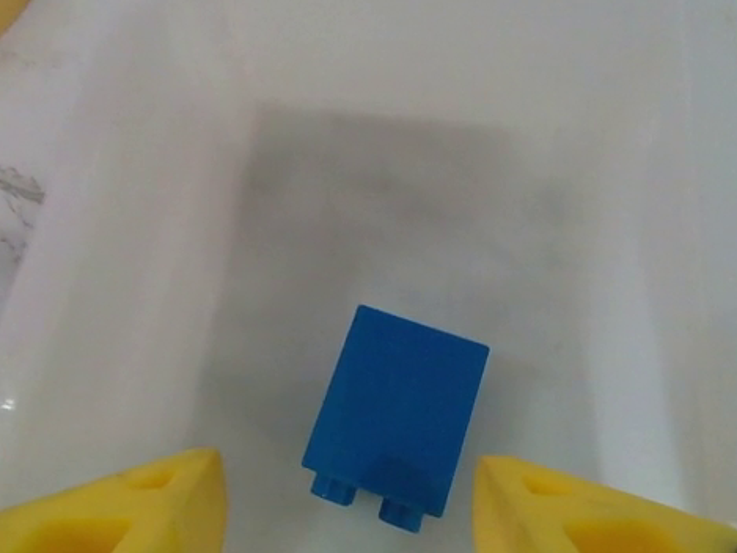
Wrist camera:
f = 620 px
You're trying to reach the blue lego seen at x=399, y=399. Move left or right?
Should be right.
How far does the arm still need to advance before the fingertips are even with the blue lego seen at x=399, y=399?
About 1.5in along the axis.
